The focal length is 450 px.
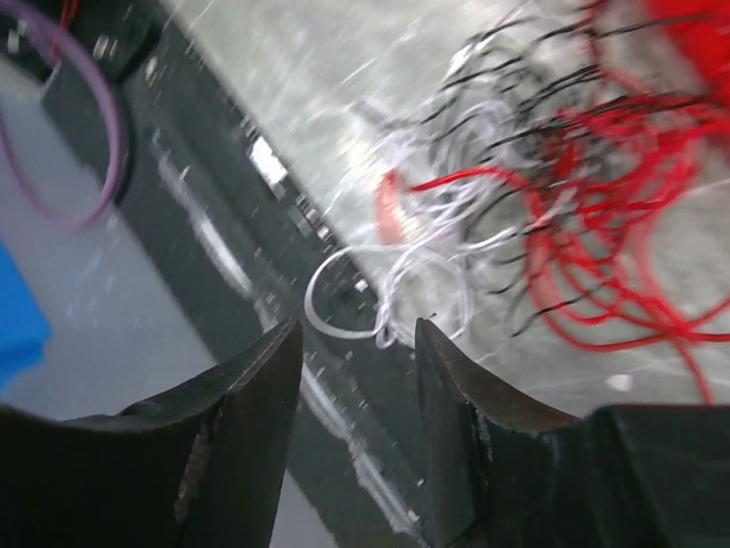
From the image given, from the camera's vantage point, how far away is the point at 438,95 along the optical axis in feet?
0.763

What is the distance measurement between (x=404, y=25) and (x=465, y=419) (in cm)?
22.7

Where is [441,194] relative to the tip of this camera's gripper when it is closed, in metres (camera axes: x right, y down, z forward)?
(0.041, -0.059, 0.087)

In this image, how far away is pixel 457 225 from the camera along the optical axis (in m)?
0.235

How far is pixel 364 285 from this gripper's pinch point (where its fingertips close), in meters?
0.107

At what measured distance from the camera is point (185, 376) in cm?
30.4

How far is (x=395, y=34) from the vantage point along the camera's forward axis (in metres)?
0.238

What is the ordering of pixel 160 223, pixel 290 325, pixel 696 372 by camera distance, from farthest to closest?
pixel 160 223 → pixel 696 372 → pixel 290 325

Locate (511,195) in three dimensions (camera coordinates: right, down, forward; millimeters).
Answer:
(69, -38, 224)

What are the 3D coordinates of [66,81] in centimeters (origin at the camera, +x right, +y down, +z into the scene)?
(-22.2, -13.7, 32.0)

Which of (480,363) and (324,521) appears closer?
(480,363)

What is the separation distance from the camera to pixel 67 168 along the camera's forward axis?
32.8cm

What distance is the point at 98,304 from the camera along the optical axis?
32.9 centimetres

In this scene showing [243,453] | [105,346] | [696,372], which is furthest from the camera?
[105,346]

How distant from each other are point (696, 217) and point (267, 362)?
19.8cm

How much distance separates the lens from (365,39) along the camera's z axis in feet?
0.801

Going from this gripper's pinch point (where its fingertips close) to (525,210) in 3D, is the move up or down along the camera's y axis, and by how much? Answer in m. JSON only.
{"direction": "up", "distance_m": 0.049}

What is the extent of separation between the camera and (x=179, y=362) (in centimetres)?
30.5

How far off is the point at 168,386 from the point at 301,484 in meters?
0.116

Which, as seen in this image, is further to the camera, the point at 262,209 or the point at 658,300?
the point at 262,209

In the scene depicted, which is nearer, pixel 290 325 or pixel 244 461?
pixel 244 461

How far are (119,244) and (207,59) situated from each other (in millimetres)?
142

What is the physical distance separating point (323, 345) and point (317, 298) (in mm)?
28

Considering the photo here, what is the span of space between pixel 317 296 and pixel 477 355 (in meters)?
0.097

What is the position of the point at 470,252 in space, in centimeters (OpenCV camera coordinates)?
(5.0, -1.0, 23.4)

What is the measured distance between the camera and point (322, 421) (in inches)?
10.62

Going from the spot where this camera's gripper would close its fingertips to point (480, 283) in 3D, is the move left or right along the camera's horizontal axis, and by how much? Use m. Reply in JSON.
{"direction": "right", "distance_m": 0.061}
